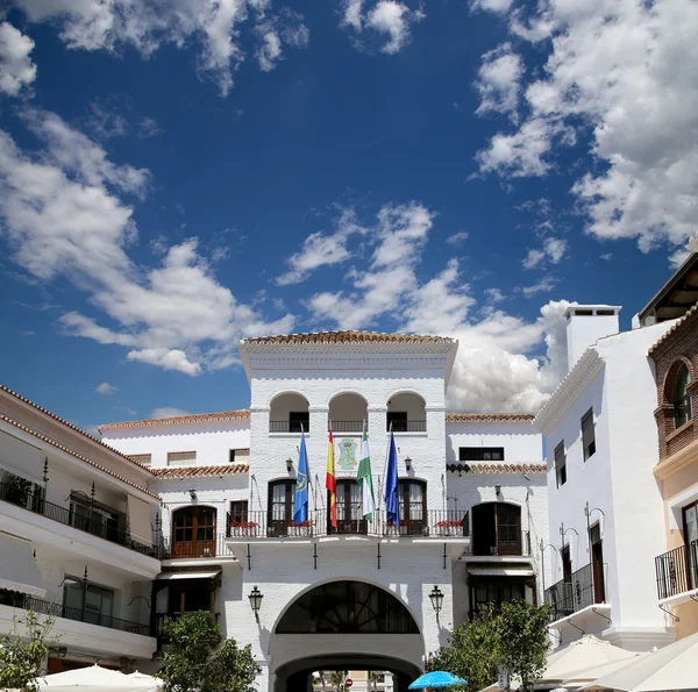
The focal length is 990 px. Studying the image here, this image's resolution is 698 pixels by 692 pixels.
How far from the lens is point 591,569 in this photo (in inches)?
923

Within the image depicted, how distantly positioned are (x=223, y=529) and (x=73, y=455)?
712cm

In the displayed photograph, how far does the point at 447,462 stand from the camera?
35594 mm

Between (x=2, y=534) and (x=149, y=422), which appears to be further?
(x=149, y=422)

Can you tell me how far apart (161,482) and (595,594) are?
707 inches

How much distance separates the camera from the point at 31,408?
1158 inches

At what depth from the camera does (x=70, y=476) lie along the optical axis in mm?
31469

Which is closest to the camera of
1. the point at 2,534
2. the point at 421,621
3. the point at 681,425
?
the point at 681,425

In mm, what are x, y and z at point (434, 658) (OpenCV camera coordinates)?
(2525, 9241, 29328)

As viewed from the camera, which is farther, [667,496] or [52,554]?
[52,554]

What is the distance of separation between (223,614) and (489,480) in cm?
1014

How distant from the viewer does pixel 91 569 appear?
31781mm

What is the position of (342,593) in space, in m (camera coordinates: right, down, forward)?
(-0.22, 8.51, 34.09)

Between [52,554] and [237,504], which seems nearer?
[52,554]

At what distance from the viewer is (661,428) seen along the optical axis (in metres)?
21.8

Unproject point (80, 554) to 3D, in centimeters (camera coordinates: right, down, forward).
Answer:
(-805, 625, 2981)

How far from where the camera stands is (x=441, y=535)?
3119 cm

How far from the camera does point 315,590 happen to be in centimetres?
3409

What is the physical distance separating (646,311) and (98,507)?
18610 mm

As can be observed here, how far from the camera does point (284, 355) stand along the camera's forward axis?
3384cm

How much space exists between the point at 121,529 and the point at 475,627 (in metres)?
14.3

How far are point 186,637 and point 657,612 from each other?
11293mm

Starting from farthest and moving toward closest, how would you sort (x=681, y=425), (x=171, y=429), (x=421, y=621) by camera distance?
(x=171, y=429) > (x=421, y=621) > (x=681, y=425)
